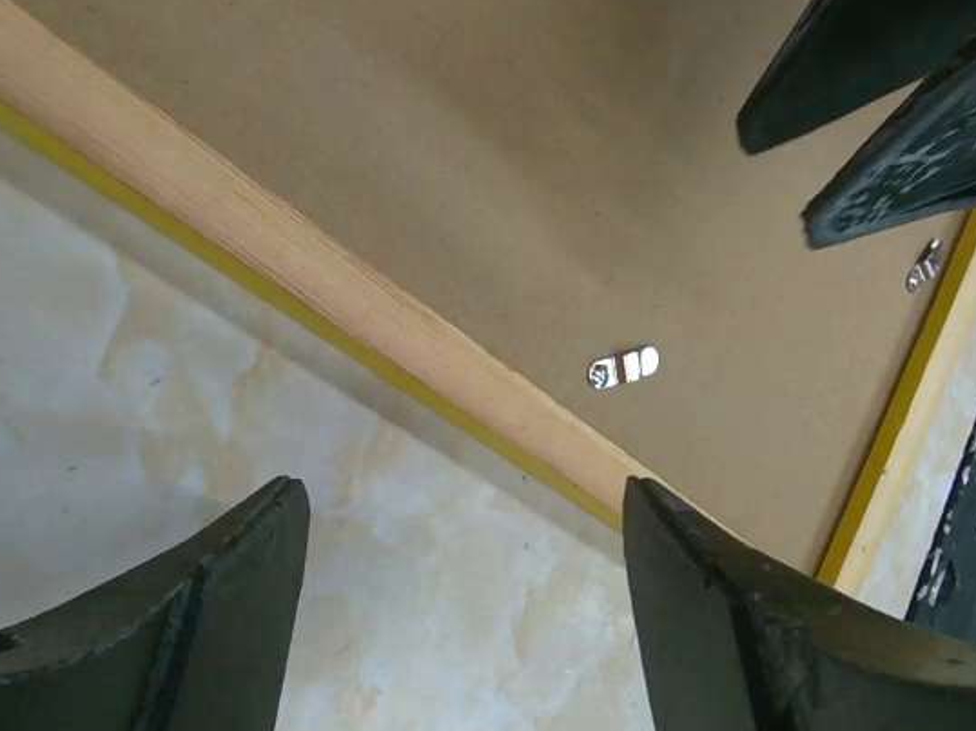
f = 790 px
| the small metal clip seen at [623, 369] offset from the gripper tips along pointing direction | 5.8 cm. |
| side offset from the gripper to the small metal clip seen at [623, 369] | Right: 4.2 cm. |
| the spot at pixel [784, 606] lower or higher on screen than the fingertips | Lower. |
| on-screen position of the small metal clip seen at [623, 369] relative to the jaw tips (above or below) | Above. |
